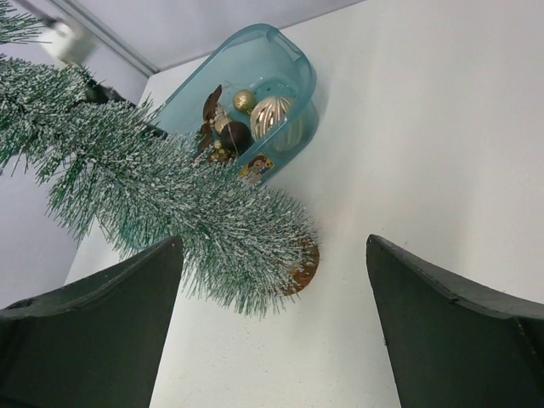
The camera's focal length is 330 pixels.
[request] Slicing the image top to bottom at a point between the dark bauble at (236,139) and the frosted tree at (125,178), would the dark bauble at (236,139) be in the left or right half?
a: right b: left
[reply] a
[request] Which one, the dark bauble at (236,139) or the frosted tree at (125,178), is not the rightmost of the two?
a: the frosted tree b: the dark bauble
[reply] a
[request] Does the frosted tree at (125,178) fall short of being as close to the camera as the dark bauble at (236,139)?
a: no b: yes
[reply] a
